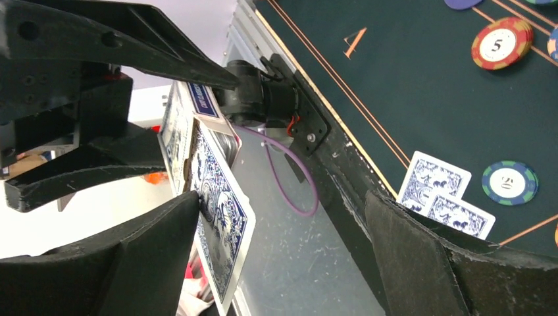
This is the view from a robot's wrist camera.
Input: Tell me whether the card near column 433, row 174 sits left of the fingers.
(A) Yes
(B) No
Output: B
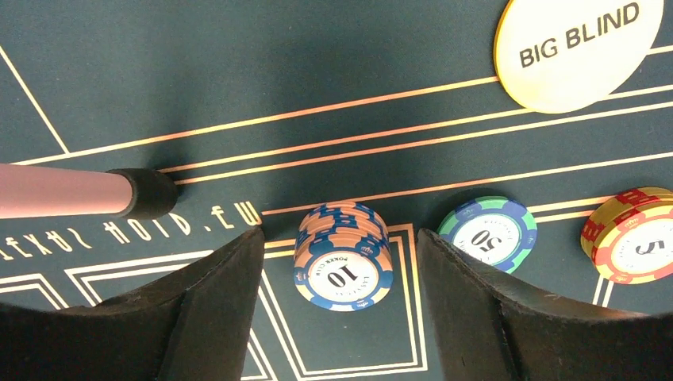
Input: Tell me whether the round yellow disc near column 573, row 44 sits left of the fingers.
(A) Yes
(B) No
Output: B
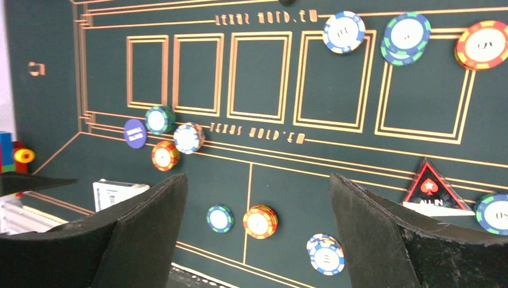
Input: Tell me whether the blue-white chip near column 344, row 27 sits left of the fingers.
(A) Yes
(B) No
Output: B
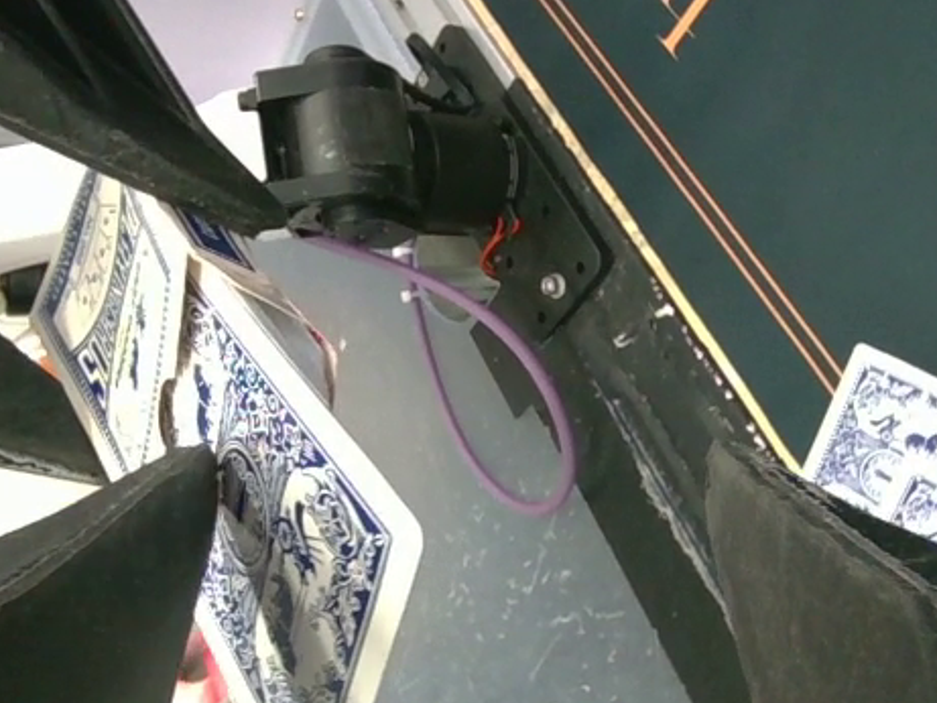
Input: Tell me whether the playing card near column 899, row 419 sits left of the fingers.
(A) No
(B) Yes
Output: A
